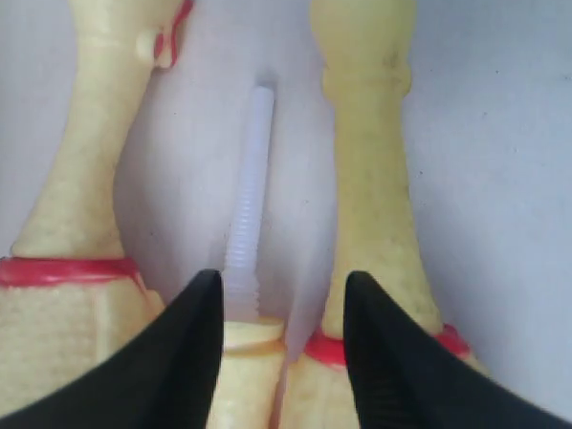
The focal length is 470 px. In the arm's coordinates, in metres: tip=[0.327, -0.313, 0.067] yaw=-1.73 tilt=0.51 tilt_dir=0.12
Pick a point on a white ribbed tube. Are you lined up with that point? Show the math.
White ribbed tube: pixel (241, 288)
Spot straight below the gripper: (312, 279)
Offset right in the image ~ -0.030 m
Offset up in the image ~ -0.004 m
Image right, in the arm's axes = (cos(yaw), sin(yaw)) = (cos(-1.73), sin(-1.73)) = (-0.159, -0.987)
Image up, in the arm's axes = (-sin(yaw), cos(yaw)) = (0.987, -0.159)
Move = offset right * image right + offset up * image up = -0.030 * (-0.159, -0.987) + (-0.004) * (0.987, -0.159) = (0.001, 0.030) m
New position = tip + move = (0.327, -0.313) + (0.001, 0.030) = (0.328, -0.283) m
Distance to move = sqrt(0.001**2 + 0.030**2) = 0.030 m
Lined up (within 0.02 m)? 0.030 >= 0.02, so no
